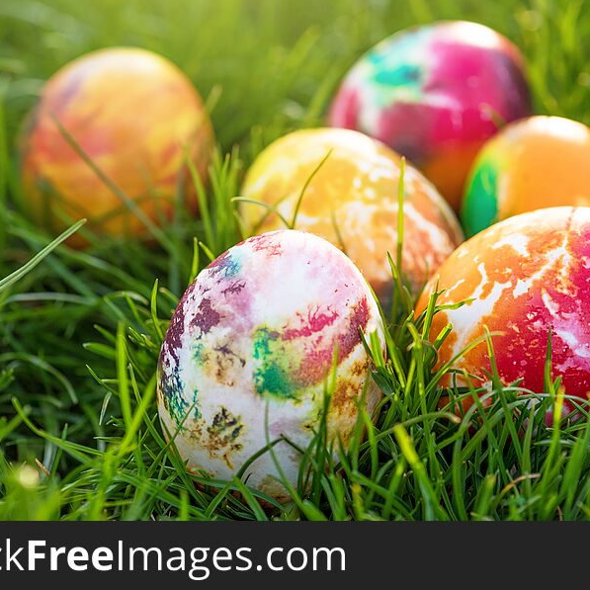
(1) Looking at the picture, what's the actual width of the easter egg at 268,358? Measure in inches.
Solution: 1.7
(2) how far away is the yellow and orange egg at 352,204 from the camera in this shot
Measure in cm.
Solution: 30.1
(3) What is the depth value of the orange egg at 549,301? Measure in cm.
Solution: 27.0
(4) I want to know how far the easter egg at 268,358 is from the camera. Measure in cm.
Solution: 25.7
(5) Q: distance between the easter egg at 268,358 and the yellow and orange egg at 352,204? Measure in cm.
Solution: 5.7
